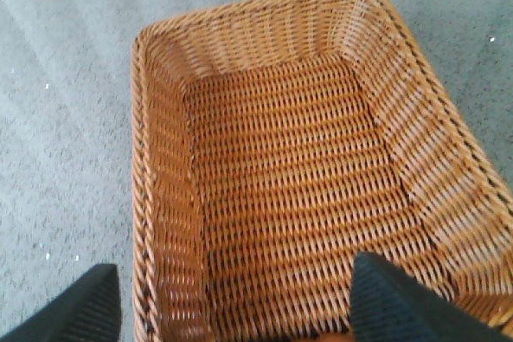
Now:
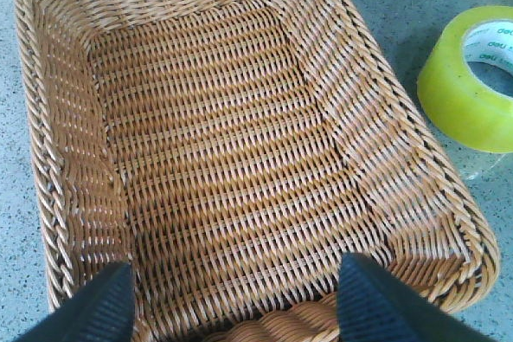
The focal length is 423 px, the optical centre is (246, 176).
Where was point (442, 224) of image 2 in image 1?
[506, 260]
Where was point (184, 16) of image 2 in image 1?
[268, 67]
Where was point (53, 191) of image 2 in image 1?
[145, 199]
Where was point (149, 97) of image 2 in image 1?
[231, 133]
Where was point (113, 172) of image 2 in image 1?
[194, 194]
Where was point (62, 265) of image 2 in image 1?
[147, 260]
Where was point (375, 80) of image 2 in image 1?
[441, 121]
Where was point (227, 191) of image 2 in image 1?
[293, 218]
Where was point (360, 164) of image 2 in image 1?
[425, 201]
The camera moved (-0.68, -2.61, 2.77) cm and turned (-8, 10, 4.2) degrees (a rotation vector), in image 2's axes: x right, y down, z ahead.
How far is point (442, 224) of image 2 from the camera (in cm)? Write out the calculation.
In image 1: (506, 260)
Lens distortion: small
Corrected for the turn = (506, 260) rotated by (8, -10, -4.2) degrees = (413, 181)
Parallax in y = 181 - 224 = -43 px
Pixels from centre = 181 - 176 = 5 px
Depth = (focal length * move down - pixels from centre * move ahead) / parallax = (423 * (-2.61) - 5 * 2.77) / (-43) = (-1104.03 - 13.85) / (-43) = -1117.88 / (-43) = 26.0 cm
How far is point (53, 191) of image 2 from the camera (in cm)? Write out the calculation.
In image 1: (145, 199)
Lens distortion: small
Corrected for the turn = (145, 199) rotated by (8, -10, -4.2) degrees = (62, 150)
Parallax in y = 150 - 191 = -41 px
Pixels from centre = 150 - 176 = -26 px
Depth = (focal length * move down - pixels from centre * move ahead) / parallax = (423 * (-2.61) - (-26) * 2.77) / (-41) = (-1104.03 - (-72.02)) / (-41) = -1032.01 / (-41) = 25.2 cm
